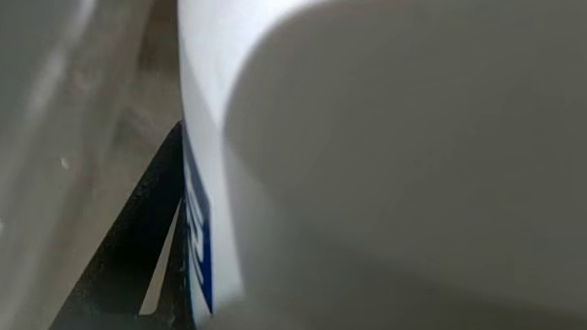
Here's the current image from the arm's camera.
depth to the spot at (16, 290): 19.6cm
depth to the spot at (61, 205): 21.0cm
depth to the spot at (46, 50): 20.6cm
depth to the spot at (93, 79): 21.8cm
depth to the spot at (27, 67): 20.2cm
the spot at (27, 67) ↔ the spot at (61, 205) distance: 4.7cm
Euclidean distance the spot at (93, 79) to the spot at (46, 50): 1.9cm
